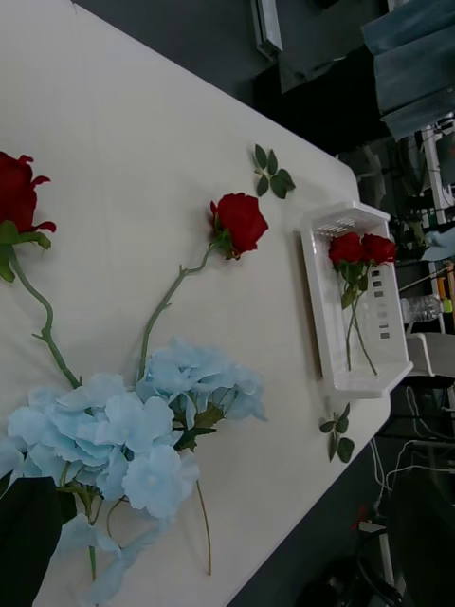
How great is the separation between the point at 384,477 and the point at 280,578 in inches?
63.02

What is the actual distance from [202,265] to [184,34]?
178.5 cm

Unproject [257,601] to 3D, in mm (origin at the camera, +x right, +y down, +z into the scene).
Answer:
(141, 1318, 1623)

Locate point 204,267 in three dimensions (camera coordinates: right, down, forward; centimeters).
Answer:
(-2.9, -4.9, 51.3)

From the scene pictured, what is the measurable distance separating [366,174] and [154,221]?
11.783ft

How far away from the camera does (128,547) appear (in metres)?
0.262

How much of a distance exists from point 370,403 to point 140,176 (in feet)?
2.632

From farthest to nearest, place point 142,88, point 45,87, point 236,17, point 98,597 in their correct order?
point 236,17 → point 142,88 → point 45,87 → point 98,597

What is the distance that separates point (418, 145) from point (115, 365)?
352.5 cm

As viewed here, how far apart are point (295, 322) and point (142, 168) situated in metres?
0.391

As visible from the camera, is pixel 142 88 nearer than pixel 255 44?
Yes

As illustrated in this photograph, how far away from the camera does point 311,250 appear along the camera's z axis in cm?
70.4

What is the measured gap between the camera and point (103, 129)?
41.1cm

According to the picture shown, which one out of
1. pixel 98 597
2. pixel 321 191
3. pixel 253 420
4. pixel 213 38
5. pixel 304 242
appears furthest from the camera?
pixel 213 38

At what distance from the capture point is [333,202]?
926 millimetres

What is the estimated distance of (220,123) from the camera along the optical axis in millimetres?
588

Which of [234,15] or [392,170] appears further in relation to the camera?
[392,170]

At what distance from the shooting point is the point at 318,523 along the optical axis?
6.937ft

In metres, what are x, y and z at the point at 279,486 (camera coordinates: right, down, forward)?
(0.085, 0.289, 0.586)

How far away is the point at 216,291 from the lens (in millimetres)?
526

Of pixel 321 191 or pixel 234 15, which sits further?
pixel 234 15

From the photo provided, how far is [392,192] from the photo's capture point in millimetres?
4138

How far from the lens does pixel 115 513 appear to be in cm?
36.2
